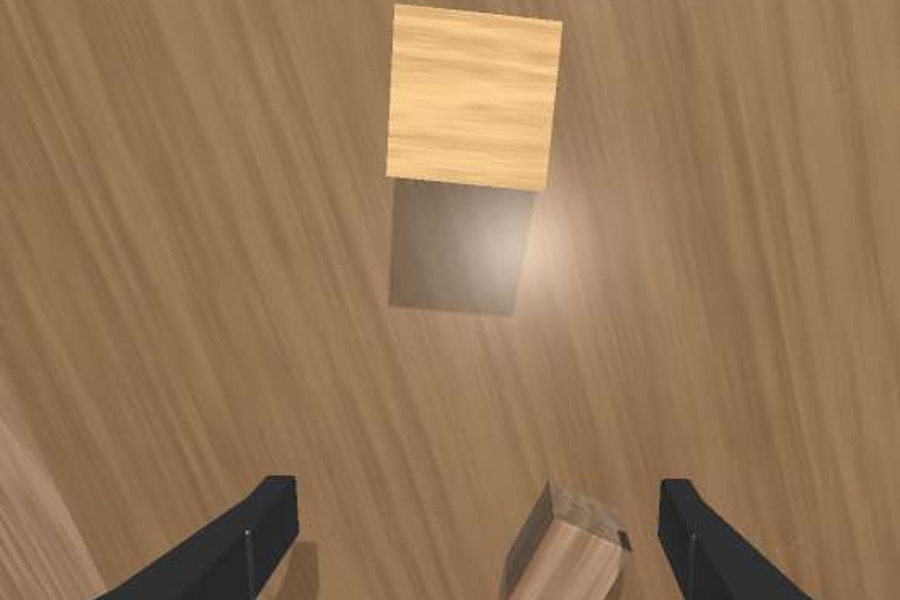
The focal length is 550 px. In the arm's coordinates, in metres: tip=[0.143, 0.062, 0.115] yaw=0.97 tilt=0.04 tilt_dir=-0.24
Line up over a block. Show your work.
Block: at (566, 558)
Going straight down, the gripper lands at: (485, 433)
Error right in the image ≈ 0.028 m
Error up in the image ≈ -0.033 m
Image right, in the arm's axes = (cos(yaw), sin(yaw)) = (cos(0.97), sin(0.97)) = (0.565, 0.825)
Image up, in the arm's axes = (-sin(yaw), cos(yaw)) = (-0.825, 0.565)
Move = error right * image right + error up * image up = 0.028 * (0.565, 0.825) + (-0.033) * (-0.825, 0.565) = (0.043, 0.004) m
Target = tip + move = (0.143, 0.062) + (0.043, 0.004) = (0.186, 0.066) m
Distance to move = sqrt(0.043^2 + 0.004^2) = 0.043 m
Lined up before moving (within 0.02 m)? 0.043 >= 0.02, so no
